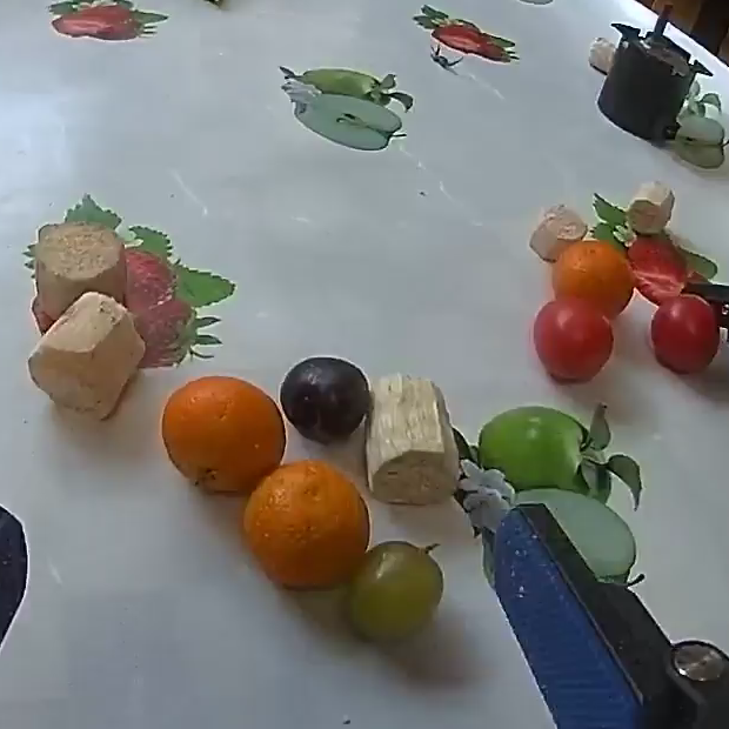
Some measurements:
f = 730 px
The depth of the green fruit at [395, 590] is 18.0 centimeters.
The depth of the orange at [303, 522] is 18.9 centimeters.
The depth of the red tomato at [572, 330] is 25.2 centimeters.
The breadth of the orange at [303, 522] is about 3.3 centimeters.
